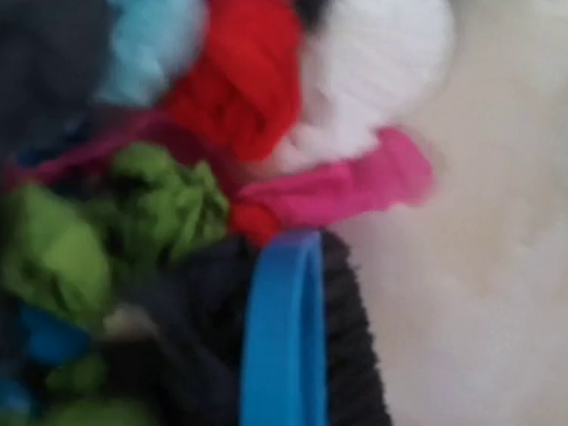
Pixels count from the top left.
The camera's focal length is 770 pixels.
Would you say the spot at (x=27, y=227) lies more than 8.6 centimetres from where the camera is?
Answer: yes
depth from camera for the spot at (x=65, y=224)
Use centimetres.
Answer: 12.3 centimetres
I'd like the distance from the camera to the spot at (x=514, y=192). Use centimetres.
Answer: 19.0 centimetres
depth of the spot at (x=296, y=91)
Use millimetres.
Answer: 150 millimetres
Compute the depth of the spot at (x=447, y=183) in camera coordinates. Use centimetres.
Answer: 18.5 centimetres
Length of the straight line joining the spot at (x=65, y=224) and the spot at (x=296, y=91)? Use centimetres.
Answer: 5.3 centimetres
